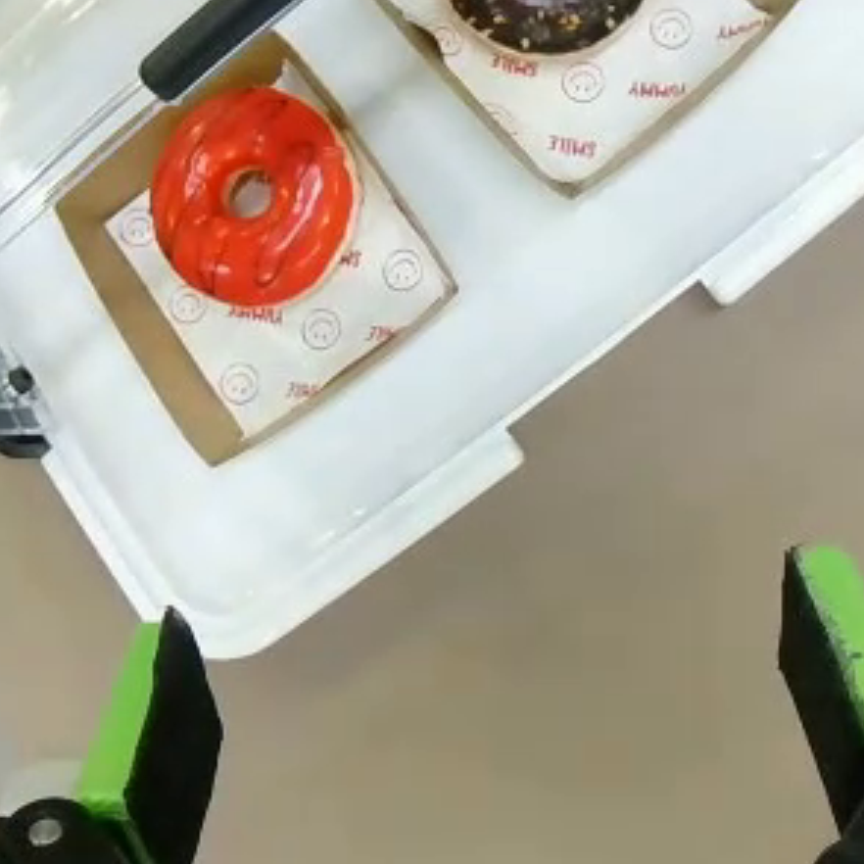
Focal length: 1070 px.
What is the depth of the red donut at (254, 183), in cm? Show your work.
Actual size ≈ 8.9 cm
Edges: (207, 293), (301, 104)
Size in the image = √((301 - 207)² + (293 - 104)²) = 211 px
Distance from the camera = focal length × actual size / size in the image = 1070 × 8.9 / 211 = 45.1 cm
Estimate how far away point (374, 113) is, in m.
0.464
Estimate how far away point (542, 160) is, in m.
0.441
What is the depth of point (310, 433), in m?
0.458
